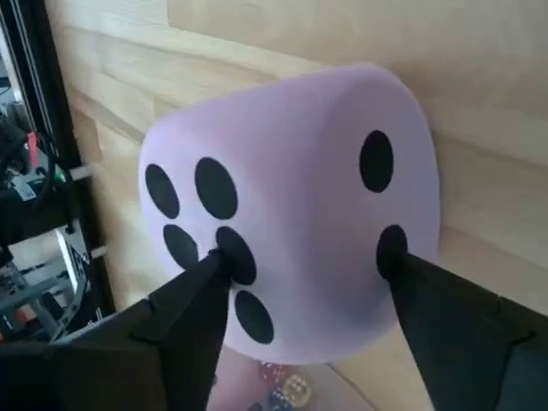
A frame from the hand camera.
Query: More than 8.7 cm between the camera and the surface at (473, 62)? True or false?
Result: True
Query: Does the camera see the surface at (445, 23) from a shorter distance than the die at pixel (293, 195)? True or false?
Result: False
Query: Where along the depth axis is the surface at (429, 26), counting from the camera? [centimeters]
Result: 11.8 cm
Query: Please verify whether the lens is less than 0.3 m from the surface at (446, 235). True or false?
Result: True
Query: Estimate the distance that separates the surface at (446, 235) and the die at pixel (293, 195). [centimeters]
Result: 8.4 cm
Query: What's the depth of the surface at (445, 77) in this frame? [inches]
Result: 4.7 in
